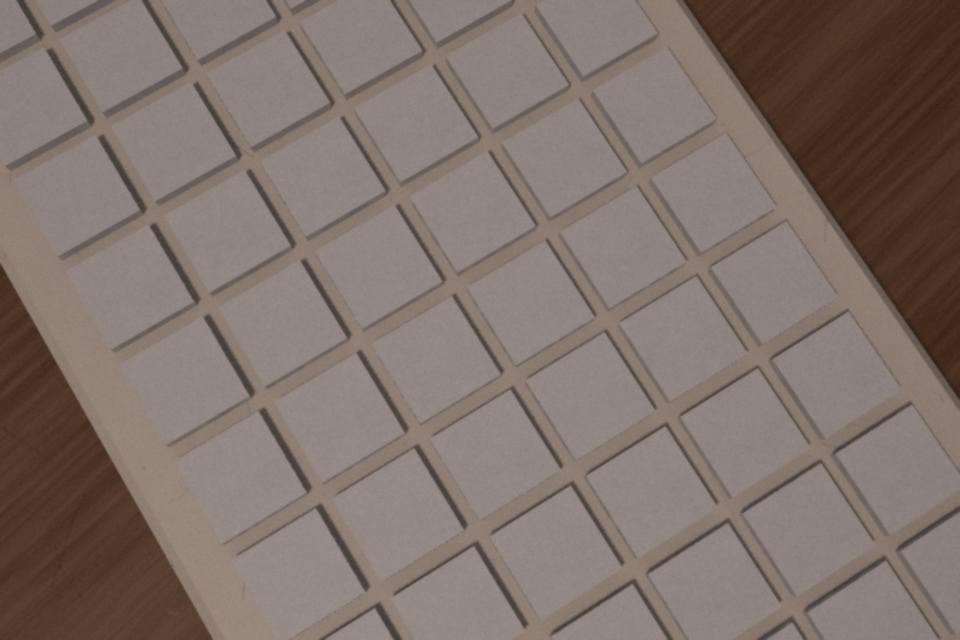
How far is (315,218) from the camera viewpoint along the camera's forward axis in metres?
0.230

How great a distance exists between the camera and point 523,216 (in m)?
0.231

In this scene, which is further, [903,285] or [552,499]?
[903,285]

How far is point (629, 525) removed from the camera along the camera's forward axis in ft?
0.722

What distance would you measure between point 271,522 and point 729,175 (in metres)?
0.099

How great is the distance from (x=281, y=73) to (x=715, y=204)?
80 mm

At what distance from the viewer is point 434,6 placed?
9.39 inches

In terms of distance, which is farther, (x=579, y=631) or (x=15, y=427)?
(x=15, y=427)

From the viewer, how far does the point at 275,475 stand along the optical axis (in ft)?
0.723

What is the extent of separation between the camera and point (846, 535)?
0.221 metres

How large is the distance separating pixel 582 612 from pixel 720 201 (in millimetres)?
75

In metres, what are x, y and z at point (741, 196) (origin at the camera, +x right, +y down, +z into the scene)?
(0.046, -0.022, 0.233)

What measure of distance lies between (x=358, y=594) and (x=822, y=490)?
7.9cm

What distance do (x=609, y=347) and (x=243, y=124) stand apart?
7.5cm

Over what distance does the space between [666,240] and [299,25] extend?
0.077 metres

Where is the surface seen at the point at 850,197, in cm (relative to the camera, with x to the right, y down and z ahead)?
(7.0, -2.3, 25.1)

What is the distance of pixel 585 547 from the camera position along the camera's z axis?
0.219 metres

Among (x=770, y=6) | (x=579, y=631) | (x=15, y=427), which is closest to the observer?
(x=579, y=631)

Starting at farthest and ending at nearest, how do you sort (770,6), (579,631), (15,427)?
(770,6), (15,427), (579,631)

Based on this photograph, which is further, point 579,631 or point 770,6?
point 770,6

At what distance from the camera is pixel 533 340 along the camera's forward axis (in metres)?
0.226

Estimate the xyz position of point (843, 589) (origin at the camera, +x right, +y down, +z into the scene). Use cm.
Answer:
(6.0, 4.5, 21.9)

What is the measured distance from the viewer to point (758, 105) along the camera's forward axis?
254 millimetres
